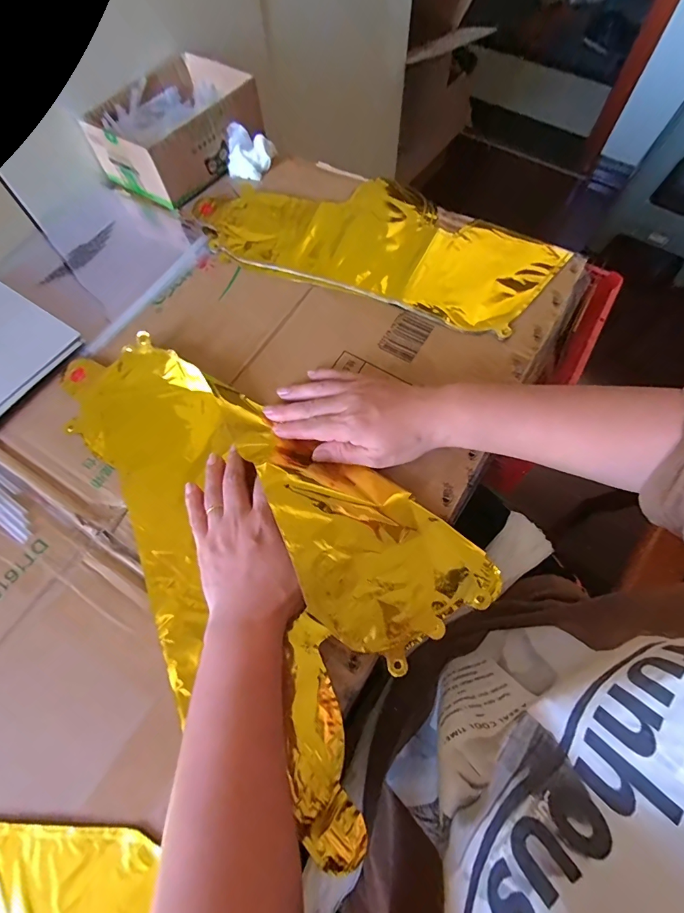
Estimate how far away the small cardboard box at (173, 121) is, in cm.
52.9
